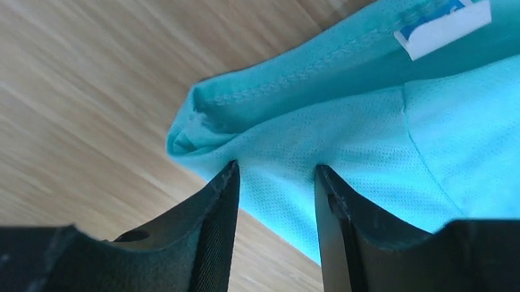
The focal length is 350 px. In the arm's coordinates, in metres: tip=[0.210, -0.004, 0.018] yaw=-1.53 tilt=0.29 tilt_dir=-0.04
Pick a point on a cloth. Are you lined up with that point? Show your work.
Cloth: pixel (456, 132)
Going straight down, the gripper lands at: (278, 168)
Gap right in the image: about 0.074 m
Gap up in the image: about 0.016 m
Image right, in the arm's axes = (cos(yaw), sin(yaw)) = (cos(-1.53), sin(-1.53)) = (0.041, -0.999)
Image up, in the arm's axes = (-sin(yaw), cos(yaw)) = (0.999, 0.041)
Move = gap right * image right + gap up * image up = 0.074 * (0.041, -0.999) + 0.016 * (0.999, 0.041) = (0.019, -0.073) m
Goal = tip + move = (0.210, -0.004) + (0.019, -0.073) = (0.229, -0.077) m
Length of the move = sqrt(0.019^2 + (-0.073)^2) = 0.075 m
Lined up (within 0.02 m)? 0.075 >= 0.02, so no
